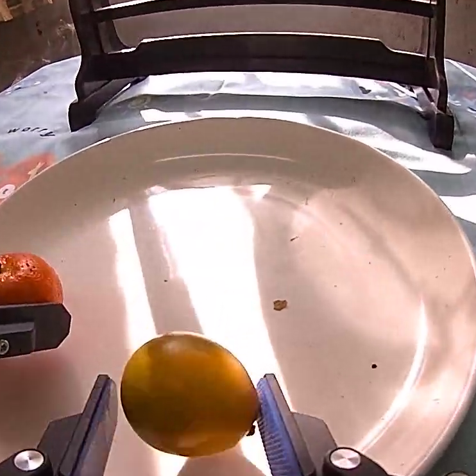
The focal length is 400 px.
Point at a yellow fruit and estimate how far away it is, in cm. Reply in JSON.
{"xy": [188, 398], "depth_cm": 9.8}
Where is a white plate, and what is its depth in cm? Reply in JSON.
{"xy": [195, 224], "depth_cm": 21.9}
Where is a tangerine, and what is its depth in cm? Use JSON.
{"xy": [18, 276], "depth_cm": 14.9}
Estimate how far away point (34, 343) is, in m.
0.131
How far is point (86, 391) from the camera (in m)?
0.157
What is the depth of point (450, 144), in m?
0.255
